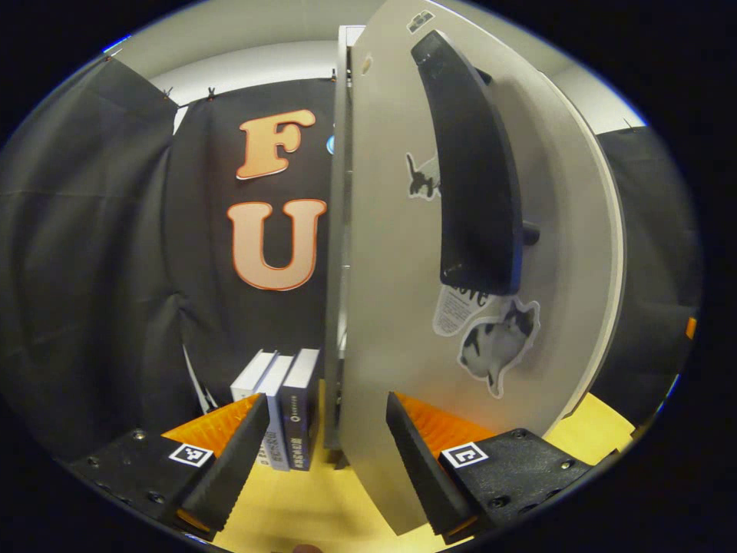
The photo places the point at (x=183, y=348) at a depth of 0.681 m.
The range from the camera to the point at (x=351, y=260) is 0.288 m.
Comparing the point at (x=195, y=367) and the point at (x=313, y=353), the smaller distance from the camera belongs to the point at (x=313, y=353).
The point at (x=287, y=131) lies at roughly 0.700 m from the camera.
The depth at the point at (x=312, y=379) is 0.379 m.
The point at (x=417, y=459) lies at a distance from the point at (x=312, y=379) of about 0.343 m.
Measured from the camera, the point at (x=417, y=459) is 0.077 m away.
